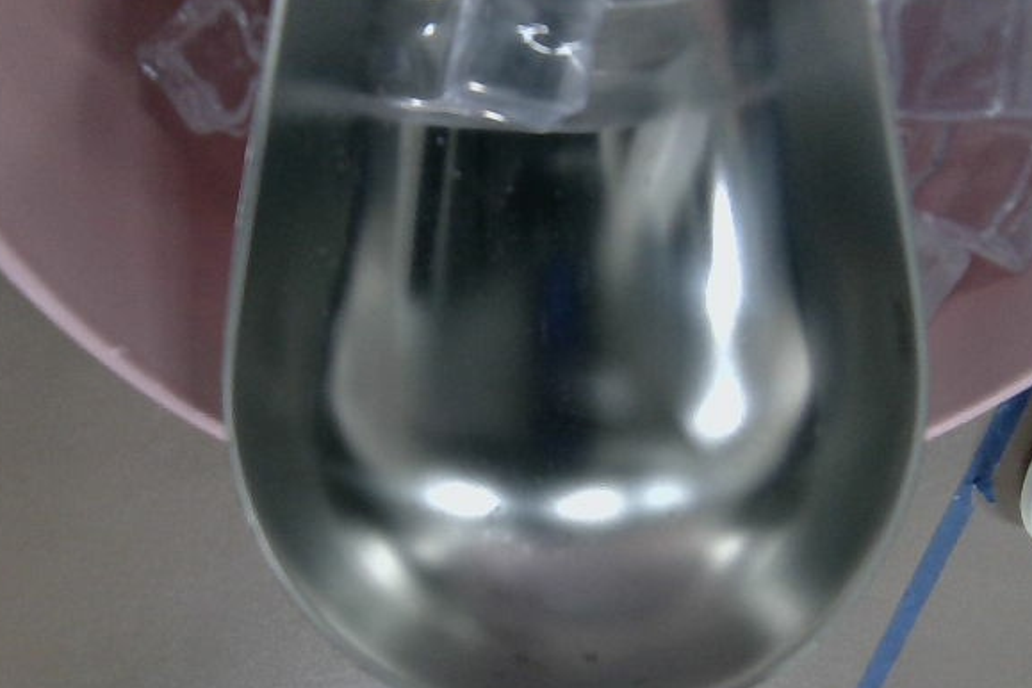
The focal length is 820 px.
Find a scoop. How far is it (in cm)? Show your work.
Pixel: (540, 555)
Edge pixels: (229, 422), (922, 422)
Size in pixels = 922 - 229 = 693 px
Physical size ≈ 10.4 cm
Distance = focal length * physical size / size in pixels = 820 * 10.4 / 693 = 12.3 cm
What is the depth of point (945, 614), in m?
0.30
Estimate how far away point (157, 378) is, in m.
0.13
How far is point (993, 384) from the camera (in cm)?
14.8
